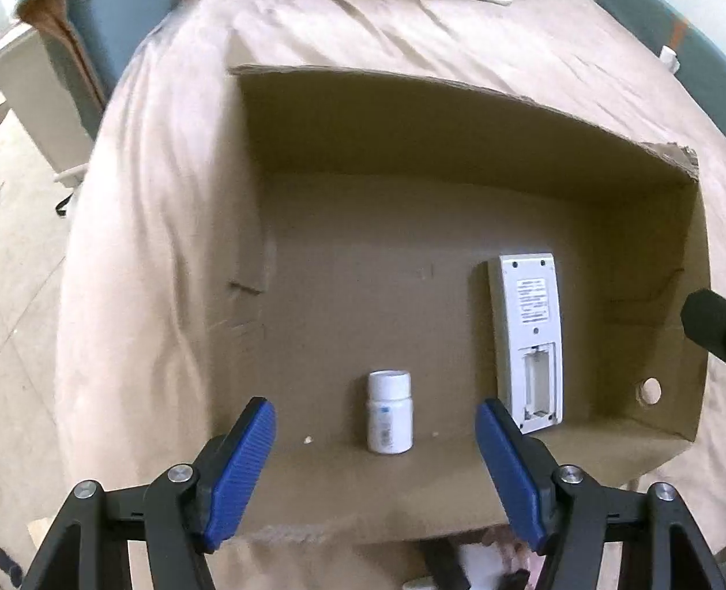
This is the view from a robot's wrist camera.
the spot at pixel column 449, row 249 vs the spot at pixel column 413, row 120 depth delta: 7.5 cm
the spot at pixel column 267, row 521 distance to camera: 12.7 cm
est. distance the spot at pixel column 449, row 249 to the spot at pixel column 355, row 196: 6.8 cm
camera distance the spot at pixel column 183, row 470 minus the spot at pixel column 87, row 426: -11.5 cm
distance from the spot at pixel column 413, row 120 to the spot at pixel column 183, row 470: 15.7 cm
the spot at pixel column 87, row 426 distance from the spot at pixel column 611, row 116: 74.3 cm
